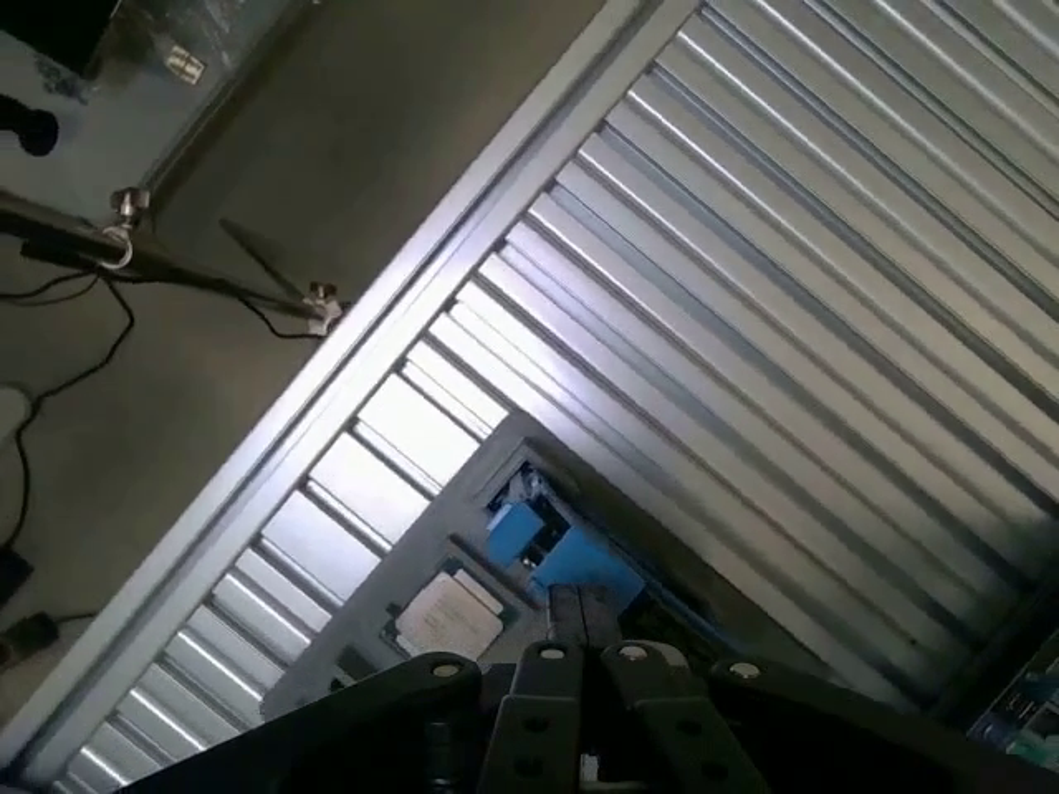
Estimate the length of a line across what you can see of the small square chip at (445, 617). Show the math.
Actual size ≈ 4.3 cm
Opposite edges: (419, 593), (483, 652)
Apparent size = sqrt((483 - 419)^2 + (652 - 593)^2) = 87 px
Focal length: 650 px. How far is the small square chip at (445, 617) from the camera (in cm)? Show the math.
Depth = focal length * actual size / apparent size = 650 * 4.3 / 87 = 32.1 cm
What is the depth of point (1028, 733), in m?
0.29
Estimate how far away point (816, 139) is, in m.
0.33
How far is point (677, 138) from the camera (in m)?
0.33
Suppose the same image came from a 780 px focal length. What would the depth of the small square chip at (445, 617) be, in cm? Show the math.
Depth = focal length * actual size / apparent size = 780 * 4.3 / 87 = 38.6 cm
